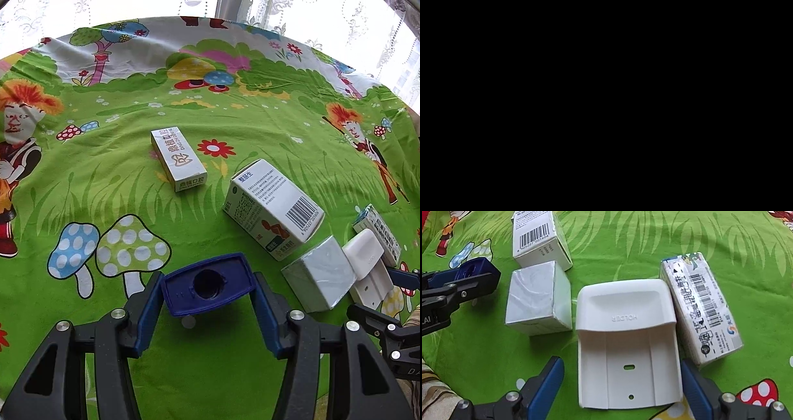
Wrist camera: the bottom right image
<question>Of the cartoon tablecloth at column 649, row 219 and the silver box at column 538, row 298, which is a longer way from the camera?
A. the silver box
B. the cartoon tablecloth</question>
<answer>B. the cartoon tablecloth</answer>
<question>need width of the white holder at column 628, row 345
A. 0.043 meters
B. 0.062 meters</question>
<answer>B. 0.062 meters</answer>
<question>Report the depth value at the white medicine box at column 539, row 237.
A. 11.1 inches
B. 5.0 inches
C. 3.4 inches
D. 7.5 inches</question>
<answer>B. 5.0 inches</answer>
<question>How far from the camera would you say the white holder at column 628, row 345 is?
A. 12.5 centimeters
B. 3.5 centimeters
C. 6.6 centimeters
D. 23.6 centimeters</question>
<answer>A. 12.5 centimeters</answer>
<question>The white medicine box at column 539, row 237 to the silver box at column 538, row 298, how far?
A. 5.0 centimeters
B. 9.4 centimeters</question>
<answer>A. 5.0 centimeters</answer>
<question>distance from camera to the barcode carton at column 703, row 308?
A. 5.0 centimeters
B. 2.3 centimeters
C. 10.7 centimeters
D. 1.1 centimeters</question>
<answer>C. 10.7 centimeters</answer>
